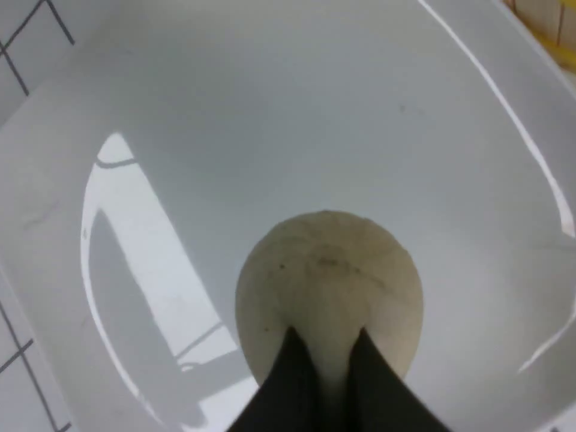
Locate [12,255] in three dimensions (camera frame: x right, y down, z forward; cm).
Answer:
(-14.1, 2.0, 28.4)

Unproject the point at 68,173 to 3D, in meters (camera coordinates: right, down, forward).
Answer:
(-0.112, -0.022, 0.283)

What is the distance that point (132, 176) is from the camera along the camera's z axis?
10.64 inches

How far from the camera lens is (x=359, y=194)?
0.221 metres

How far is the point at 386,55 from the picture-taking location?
21.8 cm

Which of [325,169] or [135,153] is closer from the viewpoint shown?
[325,169]

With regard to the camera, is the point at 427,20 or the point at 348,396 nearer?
the point at 348,396

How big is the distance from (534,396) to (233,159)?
15.3cm

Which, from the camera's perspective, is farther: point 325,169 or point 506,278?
point 325,169

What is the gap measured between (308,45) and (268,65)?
20 millimetres

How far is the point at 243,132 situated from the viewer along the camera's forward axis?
24.6 centimetres

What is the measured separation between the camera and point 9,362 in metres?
0.297

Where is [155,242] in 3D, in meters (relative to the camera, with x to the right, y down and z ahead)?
(-0.064, 0.013, 0.262)

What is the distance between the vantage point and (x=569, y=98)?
0.579 ft

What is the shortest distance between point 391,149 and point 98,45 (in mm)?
154

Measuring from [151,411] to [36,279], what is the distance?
0.091 meters

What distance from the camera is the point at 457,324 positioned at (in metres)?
0.201

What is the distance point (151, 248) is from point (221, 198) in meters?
0.045

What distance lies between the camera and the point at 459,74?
20.4cm

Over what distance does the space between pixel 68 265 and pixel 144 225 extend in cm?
4.9

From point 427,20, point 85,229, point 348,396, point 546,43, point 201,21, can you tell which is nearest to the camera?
point 348,396

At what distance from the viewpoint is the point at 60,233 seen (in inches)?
11.18

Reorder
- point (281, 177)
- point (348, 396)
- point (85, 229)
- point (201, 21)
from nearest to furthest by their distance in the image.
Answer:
point (348, 396), point (281, 177), point (201, 21), point (85, 229)
